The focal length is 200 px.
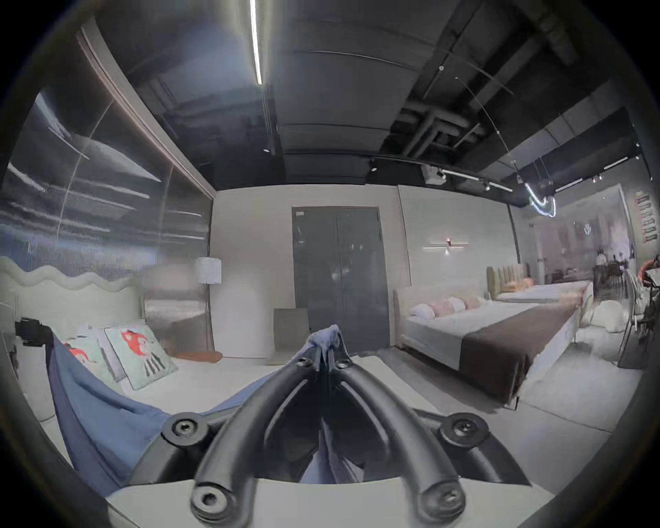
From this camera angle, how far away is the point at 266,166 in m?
3.072

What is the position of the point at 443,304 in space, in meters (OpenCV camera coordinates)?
(1.672, 0.584, 2.544)

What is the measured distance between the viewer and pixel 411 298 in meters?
2.837

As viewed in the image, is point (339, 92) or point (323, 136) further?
point (323, 136)

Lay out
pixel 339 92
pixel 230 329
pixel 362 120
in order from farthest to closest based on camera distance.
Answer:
pixel 230 329
pixel 362 120
pixel 339 92

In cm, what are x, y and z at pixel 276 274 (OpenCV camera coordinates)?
(-80.4, 14.5, 287.1)

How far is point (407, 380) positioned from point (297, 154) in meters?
3.060

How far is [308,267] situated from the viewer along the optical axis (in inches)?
116.19

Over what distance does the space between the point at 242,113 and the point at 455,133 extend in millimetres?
3642

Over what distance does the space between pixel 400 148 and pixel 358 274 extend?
8.454 feet

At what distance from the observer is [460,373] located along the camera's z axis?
141.1 centimetres

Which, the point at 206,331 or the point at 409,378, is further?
the point at 206,331

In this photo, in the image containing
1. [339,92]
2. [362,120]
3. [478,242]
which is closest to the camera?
[339,92]

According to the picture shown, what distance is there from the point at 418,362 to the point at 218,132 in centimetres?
477.0

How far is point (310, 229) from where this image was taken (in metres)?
3.022

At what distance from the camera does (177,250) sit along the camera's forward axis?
1.928m

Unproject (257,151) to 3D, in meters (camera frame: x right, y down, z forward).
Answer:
(-1.337, -2.106, 3.087)

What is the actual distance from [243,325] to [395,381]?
2.455 meters

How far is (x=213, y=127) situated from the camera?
2.392 m

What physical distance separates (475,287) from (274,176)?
4.196 meters

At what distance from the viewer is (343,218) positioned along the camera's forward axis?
3105 mm

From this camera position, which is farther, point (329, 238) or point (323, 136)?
point (329, 238)

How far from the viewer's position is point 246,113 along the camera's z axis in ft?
7.338
